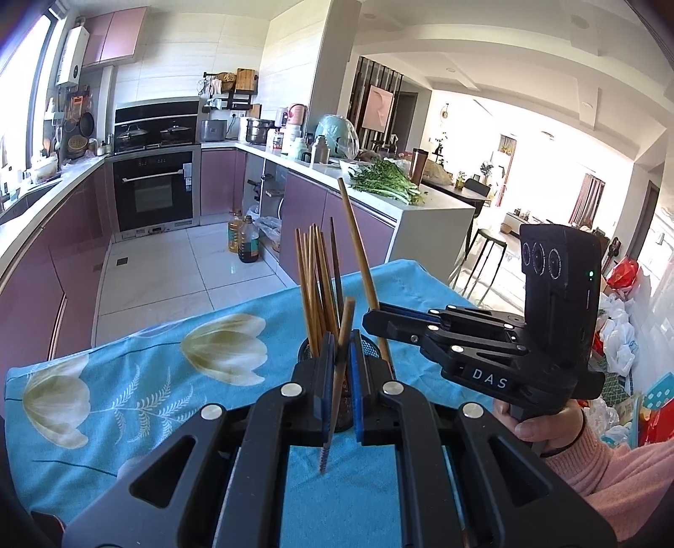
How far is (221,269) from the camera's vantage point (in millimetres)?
1745

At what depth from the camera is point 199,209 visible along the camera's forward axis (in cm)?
213.5

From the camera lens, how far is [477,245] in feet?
10.394

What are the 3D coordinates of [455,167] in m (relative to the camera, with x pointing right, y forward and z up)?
(2.382, 4.655, 2.144)

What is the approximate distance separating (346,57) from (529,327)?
214.5cm

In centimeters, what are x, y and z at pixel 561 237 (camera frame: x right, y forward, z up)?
(12.6, 10.6, 2.0)

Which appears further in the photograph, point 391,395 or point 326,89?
point 326,89

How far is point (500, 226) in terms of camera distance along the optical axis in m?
4.249

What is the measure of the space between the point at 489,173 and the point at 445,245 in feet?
17.594

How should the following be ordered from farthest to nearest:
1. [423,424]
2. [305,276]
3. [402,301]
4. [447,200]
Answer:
[447,200]
[402,301]
[305,276]
[423,424]

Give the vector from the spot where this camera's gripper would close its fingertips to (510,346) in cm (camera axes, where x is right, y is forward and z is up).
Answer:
(10.7, 0.1, -1.2)

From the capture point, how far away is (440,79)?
11.112ft

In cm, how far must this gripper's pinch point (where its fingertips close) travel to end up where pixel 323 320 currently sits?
13.8

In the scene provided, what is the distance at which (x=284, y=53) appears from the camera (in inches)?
67.41

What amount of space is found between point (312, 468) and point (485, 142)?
6516mm

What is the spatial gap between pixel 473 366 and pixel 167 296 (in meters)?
1.716

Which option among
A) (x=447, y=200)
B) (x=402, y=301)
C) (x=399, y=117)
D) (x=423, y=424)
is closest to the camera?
(x=423, y=424)

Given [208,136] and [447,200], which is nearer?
[447,200]

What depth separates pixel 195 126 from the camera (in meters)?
1.928

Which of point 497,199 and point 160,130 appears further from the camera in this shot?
point 497,199

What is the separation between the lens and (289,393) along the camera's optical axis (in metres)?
0.077

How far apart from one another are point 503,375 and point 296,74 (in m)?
2.282

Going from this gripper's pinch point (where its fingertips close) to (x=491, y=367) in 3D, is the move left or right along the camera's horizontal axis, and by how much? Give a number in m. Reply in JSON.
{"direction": "right", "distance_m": 0.079}

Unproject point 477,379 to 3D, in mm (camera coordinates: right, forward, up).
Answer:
(73, 115, -57)

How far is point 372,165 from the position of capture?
102.2cm

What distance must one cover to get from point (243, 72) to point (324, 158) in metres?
1.849

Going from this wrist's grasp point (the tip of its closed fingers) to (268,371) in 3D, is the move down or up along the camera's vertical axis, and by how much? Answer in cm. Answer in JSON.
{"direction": "down", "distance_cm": 9.9}
